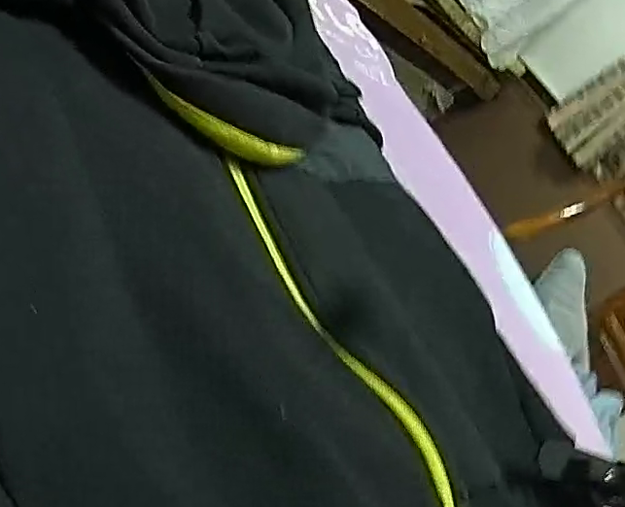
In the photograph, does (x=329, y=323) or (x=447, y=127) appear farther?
(x=447, y=127)

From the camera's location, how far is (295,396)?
181mm

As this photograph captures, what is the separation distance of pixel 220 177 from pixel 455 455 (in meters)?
0.149

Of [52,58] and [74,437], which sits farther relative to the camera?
[52,58]

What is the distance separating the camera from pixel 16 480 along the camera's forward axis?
0.351 ft

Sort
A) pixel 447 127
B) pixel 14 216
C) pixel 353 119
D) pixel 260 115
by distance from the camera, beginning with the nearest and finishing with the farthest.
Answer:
pixel 14 216
pixel 260 115
pixel 353 119
pixel 447 127

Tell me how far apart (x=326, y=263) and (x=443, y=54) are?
1.504m

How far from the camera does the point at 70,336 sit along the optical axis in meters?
0.141

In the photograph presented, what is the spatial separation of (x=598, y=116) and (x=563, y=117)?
0.123 meters

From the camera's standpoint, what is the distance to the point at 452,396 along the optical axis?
10.06 inches

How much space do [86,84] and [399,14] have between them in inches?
54.12

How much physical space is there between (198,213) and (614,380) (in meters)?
0.924

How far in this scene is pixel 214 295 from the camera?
0.619 feet

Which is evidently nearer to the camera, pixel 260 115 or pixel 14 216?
pixel 14 216

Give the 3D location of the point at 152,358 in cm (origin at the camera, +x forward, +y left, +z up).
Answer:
(15.8, 4.4, -2.8)

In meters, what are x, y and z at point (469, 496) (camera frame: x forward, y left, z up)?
(0.223, -0.067, -0.095)

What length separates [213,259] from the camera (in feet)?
0.661

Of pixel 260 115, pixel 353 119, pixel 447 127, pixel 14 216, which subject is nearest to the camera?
pixel 14 216

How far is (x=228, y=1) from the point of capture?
0.311 m

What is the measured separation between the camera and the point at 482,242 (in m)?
0.556

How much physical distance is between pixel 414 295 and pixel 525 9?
1561mm

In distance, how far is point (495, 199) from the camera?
1723 mm

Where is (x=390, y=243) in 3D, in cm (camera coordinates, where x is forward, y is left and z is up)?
(32.3, -4.2, 0.6)
